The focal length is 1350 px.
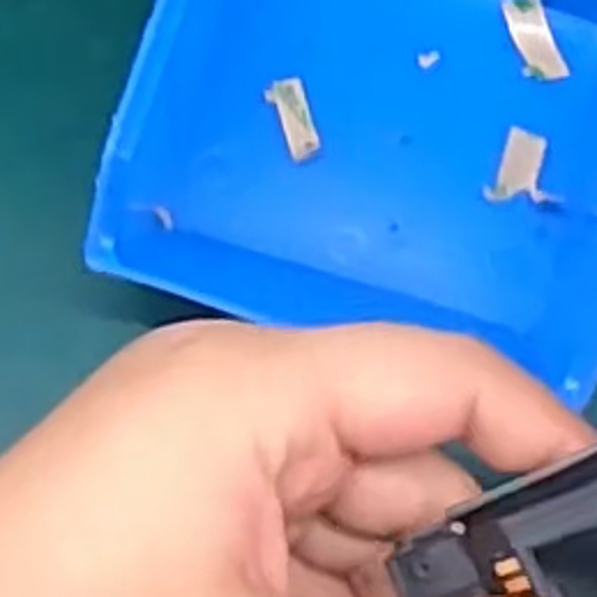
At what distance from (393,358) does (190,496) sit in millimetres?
43

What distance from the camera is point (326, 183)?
363 mm

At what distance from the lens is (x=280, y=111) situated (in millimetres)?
366

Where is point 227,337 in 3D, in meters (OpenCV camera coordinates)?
(-0.012, 0.006, 0.228)

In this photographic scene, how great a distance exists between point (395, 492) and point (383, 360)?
3.0 centimetres

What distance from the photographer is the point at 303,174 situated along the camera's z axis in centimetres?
36.3

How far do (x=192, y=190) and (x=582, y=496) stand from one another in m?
0.15

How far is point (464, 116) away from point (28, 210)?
122 mm

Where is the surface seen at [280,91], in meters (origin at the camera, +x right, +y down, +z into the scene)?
(-0.005, -0.057, 0.368)

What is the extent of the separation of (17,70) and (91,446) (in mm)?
173

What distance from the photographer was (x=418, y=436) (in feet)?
0.76

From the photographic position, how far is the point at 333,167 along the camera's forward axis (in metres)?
0.36

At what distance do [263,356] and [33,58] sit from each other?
17.4 cm

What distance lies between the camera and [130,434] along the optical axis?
0.718 feet

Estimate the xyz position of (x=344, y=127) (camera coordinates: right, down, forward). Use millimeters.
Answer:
(13, -47, 368)

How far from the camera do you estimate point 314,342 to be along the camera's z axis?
0.755 ft

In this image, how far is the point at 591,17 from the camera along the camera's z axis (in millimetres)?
382

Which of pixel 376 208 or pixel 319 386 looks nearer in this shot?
pixel 319 386

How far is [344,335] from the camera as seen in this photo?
0.23 metres
